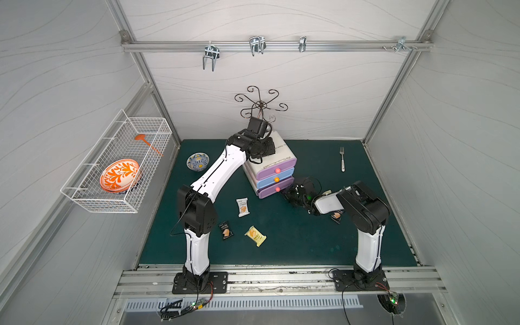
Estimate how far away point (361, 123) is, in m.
1.176
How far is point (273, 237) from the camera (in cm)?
85.0
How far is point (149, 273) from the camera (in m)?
0.780
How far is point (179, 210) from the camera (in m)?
0.525
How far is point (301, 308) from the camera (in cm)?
70.2
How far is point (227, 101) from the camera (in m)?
1.055
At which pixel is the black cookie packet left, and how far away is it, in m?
(226, 233), 0.857 m
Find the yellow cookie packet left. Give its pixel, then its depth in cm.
(253, 233), 85.8 cm
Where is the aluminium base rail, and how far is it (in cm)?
(133, 283), 75.9 cm
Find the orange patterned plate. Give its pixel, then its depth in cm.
(122, 174), 65.1 cm
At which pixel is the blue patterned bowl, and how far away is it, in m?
(195, 161), 1.095 m
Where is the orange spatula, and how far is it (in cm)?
(141, 136), 79.5 cm
